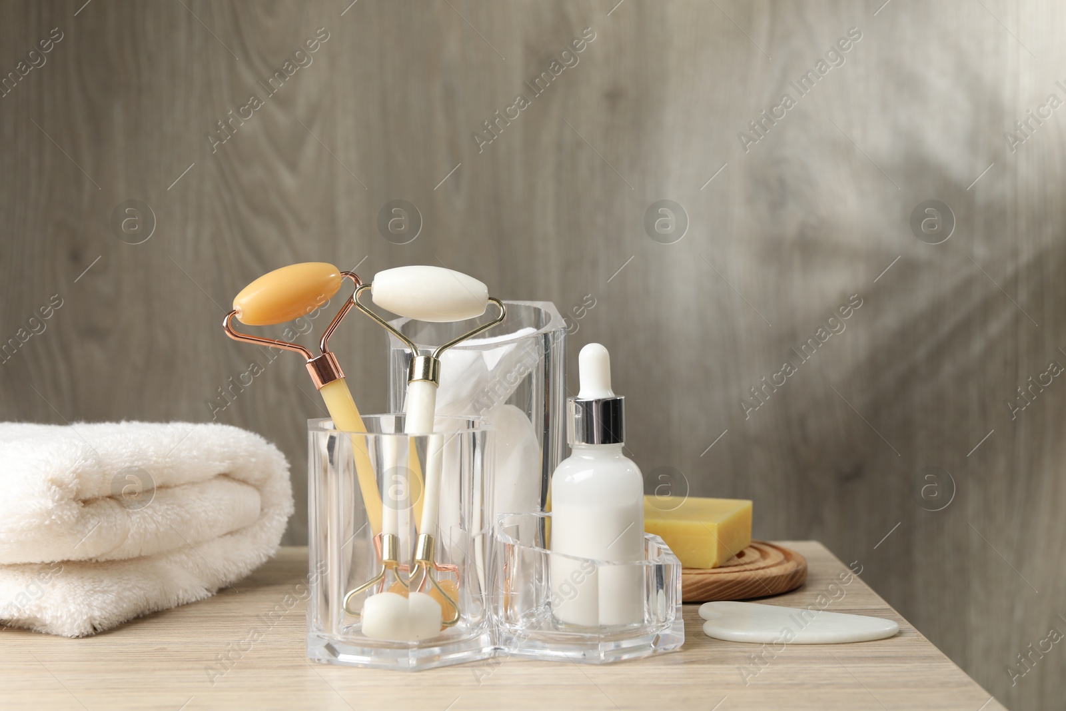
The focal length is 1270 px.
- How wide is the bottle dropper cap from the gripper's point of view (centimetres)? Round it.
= 2
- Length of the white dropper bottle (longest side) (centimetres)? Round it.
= 10
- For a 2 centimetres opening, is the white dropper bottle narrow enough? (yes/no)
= no
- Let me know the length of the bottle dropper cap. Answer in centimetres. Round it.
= 4
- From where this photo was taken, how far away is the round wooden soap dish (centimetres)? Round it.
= 53
